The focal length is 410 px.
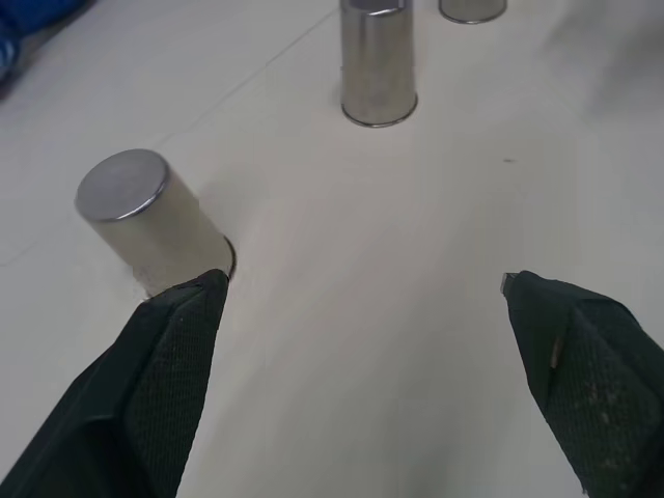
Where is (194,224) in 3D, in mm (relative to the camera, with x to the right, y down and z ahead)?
(-71, -13, 211)

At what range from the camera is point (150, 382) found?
62 mm

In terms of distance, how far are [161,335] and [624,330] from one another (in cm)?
7.6

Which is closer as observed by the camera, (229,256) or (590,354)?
(590,354)

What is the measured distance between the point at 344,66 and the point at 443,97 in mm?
80

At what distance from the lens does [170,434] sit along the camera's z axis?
68 millimetres

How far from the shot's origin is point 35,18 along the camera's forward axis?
1.426ft

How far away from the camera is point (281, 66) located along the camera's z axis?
1.155 ft

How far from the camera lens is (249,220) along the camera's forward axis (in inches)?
10.47

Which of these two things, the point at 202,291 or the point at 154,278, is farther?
the point at 154,278

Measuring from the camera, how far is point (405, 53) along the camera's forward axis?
27.1cm

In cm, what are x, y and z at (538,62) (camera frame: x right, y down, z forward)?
(15.8, -14.4, 30.8)

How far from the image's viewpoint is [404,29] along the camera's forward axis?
0.258m

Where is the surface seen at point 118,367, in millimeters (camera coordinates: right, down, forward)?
(-32, 18, 61)

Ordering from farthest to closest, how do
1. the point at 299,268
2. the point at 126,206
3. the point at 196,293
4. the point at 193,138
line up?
the point at 193,138 → the point at 299,268 → the point at 126,206 → the point at 196,293

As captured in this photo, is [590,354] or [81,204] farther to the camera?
[81,204]

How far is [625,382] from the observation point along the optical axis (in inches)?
2.38

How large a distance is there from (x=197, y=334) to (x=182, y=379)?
1.0cm

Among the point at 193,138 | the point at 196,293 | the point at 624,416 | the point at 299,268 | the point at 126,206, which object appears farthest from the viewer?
the point at 193,138

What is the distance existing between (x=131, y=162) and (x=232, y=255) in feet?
0.264

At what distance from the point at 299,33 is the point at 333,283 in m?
0.264

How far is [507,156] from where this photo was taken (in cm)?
26.5
